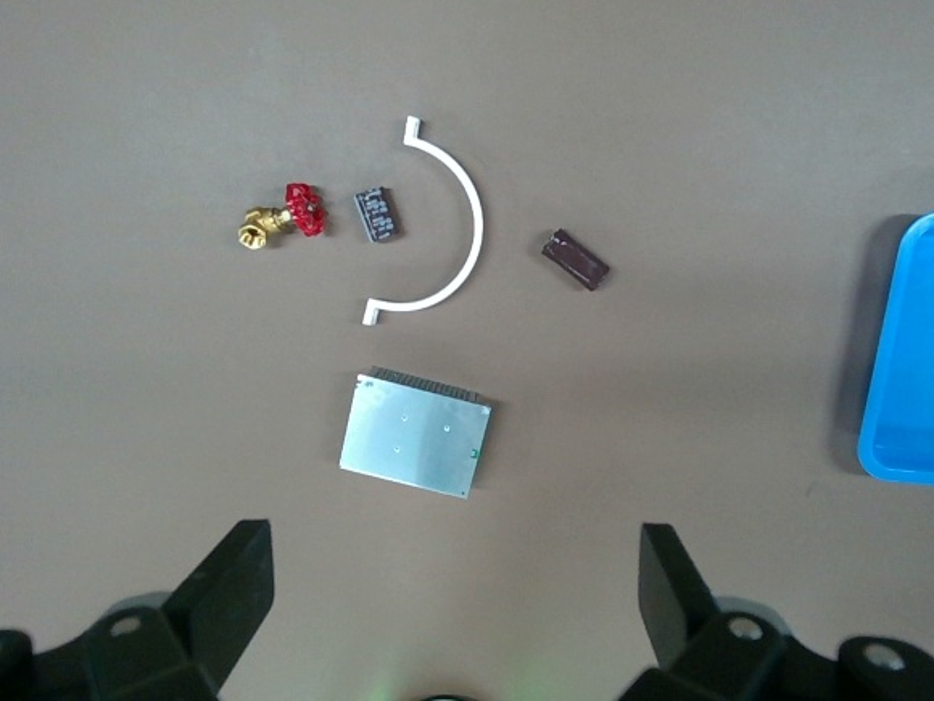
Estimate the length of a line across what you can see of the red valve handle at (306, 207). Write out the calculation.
Actual size: about 4.7 cm
Endpoints: (295, 185), (318, 232)
Size in pixels = sqrt((318 - 295)^2 + (232 - 185)^2) = 52 px
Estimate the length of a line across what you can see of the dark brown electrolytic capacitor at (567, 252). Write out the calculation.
Actual size: about 6.3 cm
Endpoints: (549, 238), (601, 279)
Size in pixels = sqrt((601 - 549)^2 + (279 - 238)^2) = 66 px
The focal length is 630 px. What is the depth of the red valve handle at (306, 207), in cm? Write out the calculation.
Depth = focal length * actual size / size in pixels = 630 * 4.7 / 52 = 56.9 cm
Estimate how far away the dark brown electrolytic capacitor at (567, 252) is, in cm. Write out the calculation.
Depth = focal length * actual size / size in pixels = 630 * 6.3 / 66 = 60.1 cm
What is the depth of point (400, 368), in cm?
63.1
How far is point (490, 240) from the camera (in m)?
0.60
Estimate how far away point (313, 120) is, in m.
0.59
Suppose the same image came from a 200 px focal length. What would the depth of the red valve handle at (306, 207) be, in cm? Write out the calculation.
Depth = focal length * actual size / size in pixels = 200 * 4.7 / 52 = 18.1 cm
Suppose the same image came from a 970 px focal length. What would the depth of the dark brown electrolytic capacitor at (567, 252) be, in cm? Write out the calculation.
Depth = focal length * actual size / size in pixels = 970 * 6.3 / 66 = 92.6 cm
